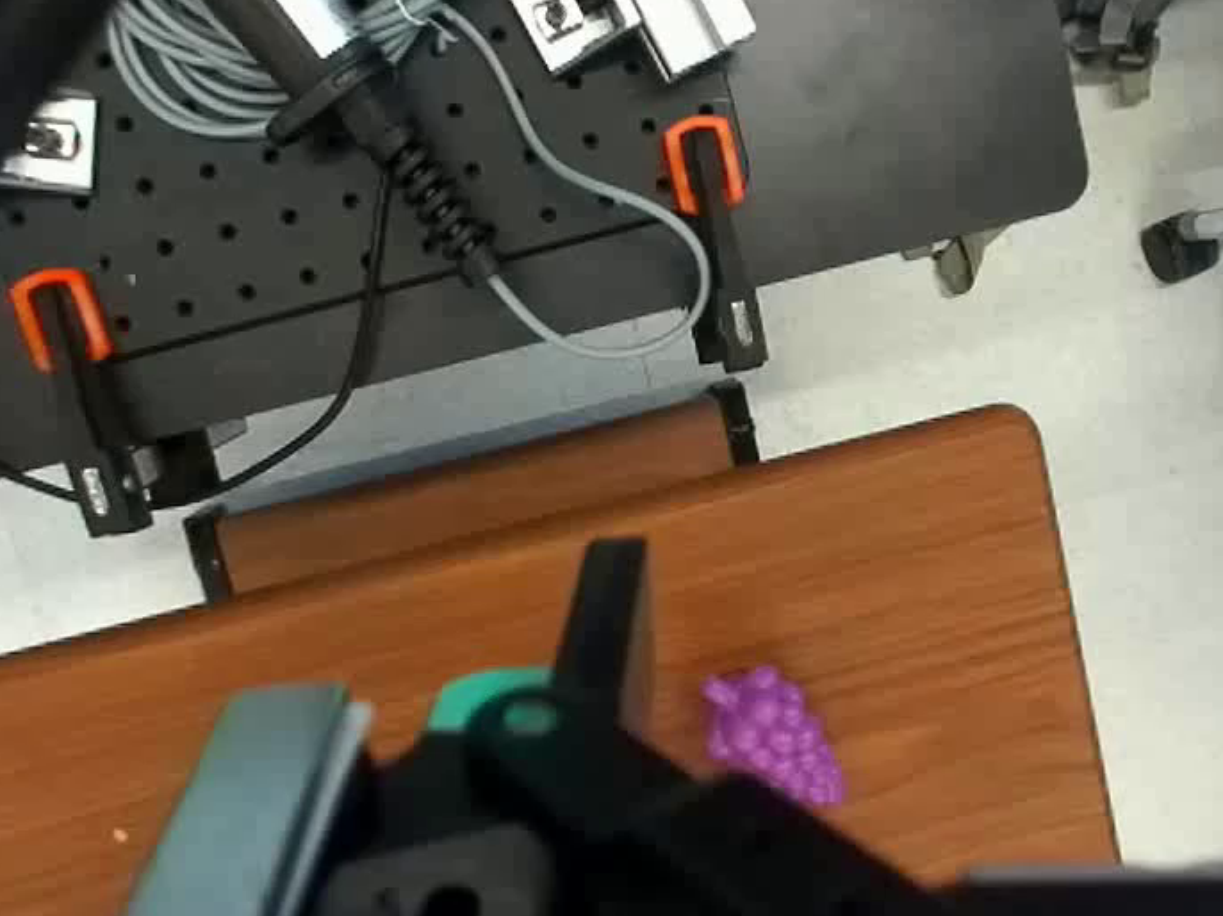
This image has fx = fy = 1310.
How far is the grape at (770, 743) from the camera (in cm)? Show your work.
True size ≈ 5.0 cm
Endpoints: (709, 758), (825, 730)
Size in the image = √((825 - 709)² + (758 - 730)²) = 119 px
Distance = focal length · true size / size in the image = 1310 · 5.0 / 119 = 55.0 cm
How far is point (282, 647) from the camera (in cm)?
53.5
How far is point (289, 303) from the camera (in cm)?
55.3
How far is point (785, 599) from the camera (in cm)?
56.2
